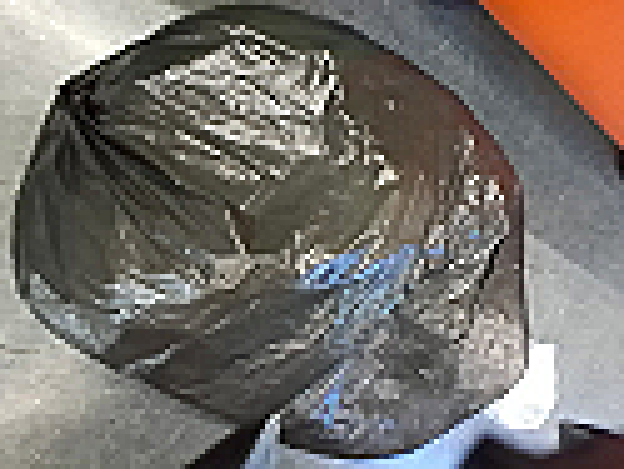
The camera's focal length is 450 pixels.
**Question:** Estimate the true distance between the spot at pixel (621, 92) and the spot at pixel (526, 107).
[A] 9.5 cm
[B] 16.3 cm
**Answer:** B

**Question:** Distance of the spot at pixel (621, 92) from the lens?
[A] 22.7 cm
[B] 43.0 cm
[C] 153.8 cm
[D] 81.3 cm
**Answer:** B

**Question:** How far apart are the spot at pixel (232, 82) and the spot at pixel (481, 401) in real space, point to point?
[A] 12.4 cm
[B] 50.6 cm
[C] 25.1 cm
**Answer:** C

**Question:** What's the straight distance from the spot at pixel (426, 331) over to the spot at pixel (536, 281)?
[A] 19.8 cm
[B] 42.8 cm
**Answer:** B

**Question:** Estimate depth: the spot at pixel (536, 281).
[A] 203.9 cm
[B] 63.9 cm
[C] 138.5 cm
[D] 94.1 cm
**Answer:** B

